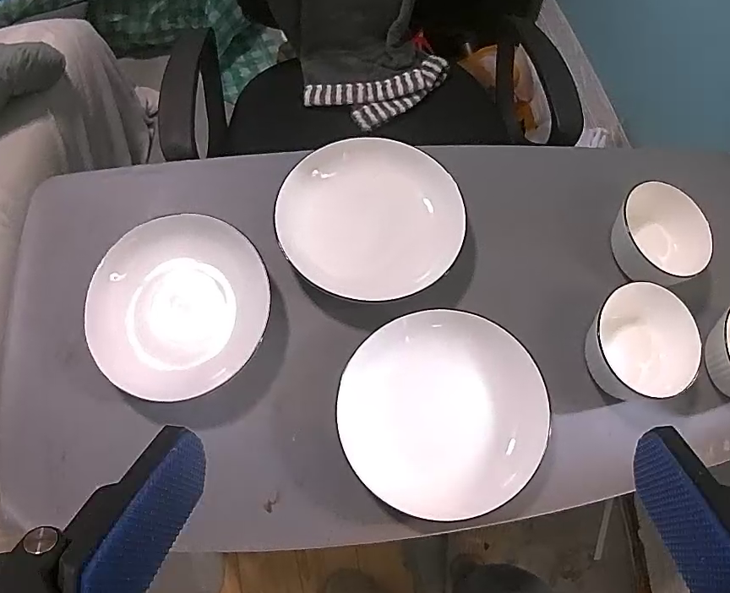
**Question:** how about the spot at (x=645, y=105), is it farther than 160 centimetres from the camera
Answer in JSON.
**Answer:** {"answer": false}

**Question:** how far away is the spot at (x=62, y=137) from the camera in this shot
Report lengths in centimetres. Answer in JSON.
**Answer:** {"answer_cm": 91}

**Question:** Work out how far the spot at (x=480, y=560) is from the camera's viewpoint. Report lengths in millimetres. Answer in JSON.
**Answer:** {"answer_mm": 1007}

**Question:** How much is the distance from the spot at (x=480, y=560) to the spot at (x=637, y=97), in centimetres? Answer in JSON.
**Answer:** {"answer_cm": 102}

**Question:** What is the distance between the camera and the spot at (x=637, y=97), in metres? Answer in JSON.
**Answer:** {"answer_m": 0.85}

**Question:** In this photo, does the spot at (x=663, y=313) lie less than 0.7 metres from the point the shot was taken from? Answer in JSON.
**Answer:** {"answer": true}

